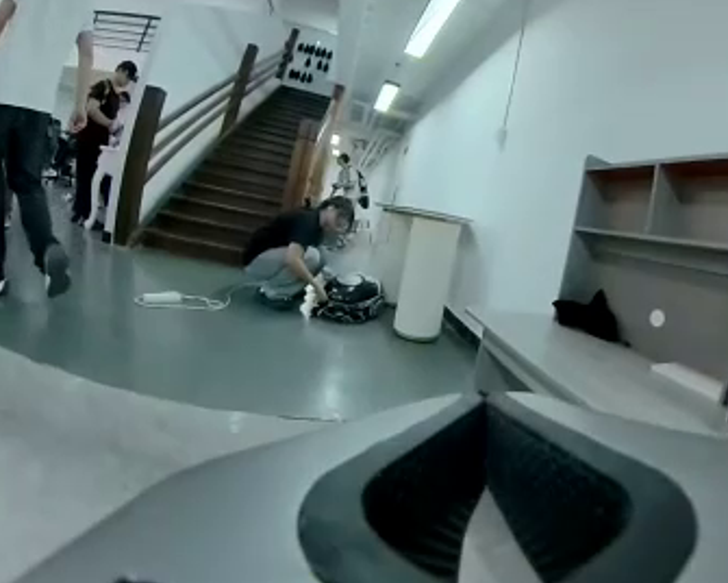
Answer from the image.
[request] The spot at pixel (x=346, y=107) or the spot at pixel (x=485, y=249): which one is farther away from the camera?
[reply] the spot at pixel (x=346, y=107)
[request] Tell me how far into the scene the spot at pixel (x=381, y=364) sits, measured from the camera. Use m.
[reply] 1.63 m
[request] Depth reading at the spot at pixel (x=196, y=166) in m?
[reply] 3.65 m
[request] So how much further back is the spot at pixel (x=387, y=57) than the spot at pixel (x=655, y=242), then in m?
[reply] 2.71 m
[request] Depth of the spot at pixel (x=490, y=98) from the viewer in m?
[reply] 1.99 m
